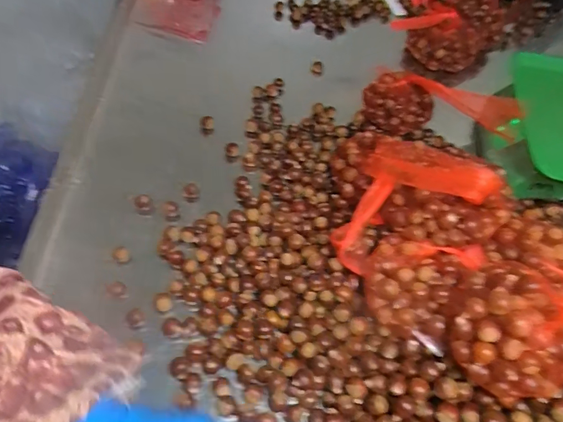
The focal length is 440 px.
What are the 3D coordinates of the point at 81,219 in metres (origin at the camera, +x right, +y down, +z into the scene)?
(-0.287, 0.012, 0.629)

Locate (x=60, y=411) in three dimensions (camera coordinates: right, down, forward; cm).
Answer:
(-13.6, 12.3, 26.9)

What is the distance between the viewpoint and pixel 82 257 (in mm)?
586

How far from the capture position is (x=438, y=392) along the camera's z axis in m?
0.45

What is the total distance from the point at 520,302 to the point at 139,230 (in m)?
0.48

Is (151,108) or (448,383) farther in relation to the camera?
(151,108)

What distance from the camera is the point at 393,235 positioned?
55.9 centimetres

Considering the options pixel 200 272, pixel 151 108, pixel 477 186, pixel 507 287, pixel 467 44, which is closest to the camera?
pixel 507 287

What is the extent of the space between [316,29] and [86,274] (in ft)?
2.22

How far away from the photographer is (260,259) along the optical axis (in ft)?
1.86

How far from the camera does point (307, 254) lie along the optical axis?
0.57 metres

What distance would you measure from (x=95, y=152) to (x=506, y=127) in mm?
657

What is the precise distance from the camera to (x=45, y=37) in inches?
43.83

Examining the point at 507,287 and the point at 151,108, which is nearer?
the point at 507,287

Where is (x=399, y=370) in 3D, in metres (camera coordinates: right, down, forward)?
(0.128, 0.174, 0.476)

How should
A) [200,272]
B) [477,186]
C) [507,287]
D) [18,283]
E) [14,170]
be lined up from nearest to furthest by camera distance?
1. [18,283]
2. [507,287]
3. [477,186]
4. [200,272]
5. [14,170]

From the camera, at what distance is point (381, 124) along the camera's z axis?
29.27 inches

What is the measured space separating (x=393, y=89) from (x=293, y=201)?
268mm

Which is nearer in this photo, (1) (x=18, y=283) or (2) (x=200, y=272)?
(1) (x=18, y=283)

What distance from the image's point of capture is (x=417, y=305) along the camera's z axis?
47.3 cm

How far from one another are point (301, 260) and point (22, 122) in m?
0.97

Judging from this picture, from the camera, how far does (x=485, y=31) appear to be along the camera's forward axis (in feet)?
2.88

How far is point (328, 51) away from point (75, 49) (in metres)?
0.65
